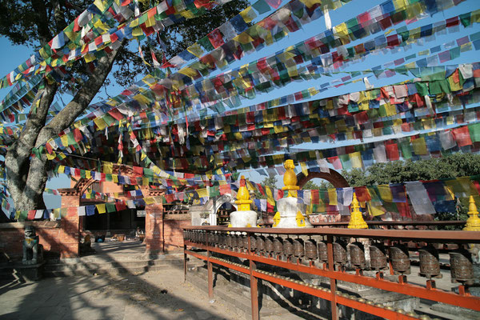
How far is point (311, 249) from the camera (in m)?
3.559
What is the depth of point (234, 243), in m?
5.389
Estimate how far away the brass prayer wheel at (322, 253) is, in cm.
335.4
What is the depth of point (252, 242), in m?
4.730
